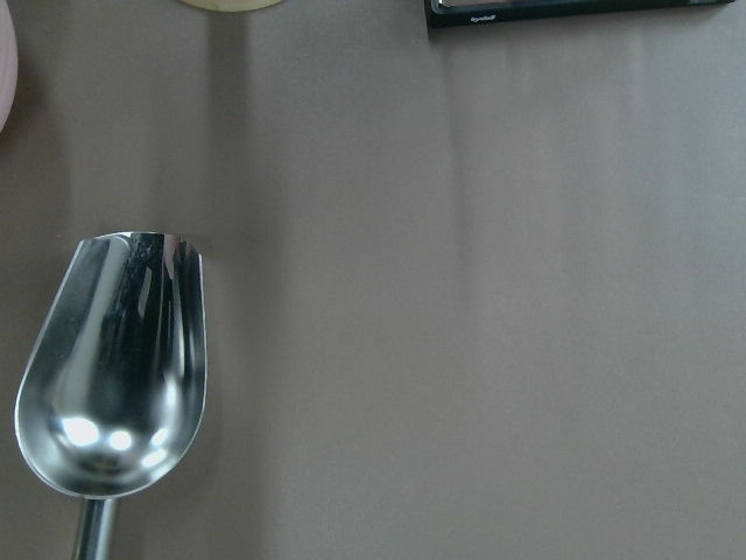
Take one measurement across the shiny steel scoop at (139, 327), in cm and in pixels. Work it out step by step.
True span ≈ 14.6 cm
Edges: (73, 494), (176, 238)
Apparent span = sqrt((176 - 73)^2 + (494 - 238)^2) = 276 px
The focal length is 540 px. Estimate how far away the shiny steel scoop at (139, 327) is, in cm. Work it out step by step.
Depth = focal length * true span / apparent span = 540 * 14.6 / 276 = 28.6 cm
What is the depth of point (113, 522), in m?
0.298
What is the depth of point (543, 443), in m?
0.337
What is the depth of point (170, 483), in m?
0.325
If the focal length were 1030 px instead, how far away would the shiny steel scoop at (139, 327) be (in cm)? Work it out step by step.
Depth = focal length * true span / apparent span = 1030 * 14.6 / 276 = 54.5 cm
